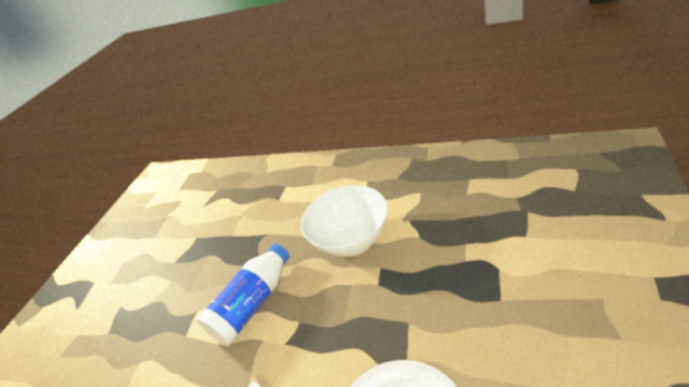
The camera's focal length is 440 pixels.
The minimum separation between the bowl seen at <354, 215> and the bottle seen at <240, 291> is 35 millimetres.
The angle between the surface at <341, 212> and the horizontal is 55°.
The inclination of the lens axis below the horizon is 39°.
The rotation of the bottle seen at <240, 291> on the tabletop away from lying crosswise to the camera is 57°.
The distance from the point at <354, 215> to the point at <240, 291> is 201 millimetres.
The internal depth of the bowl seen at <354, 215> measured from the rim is 53 millimetres.
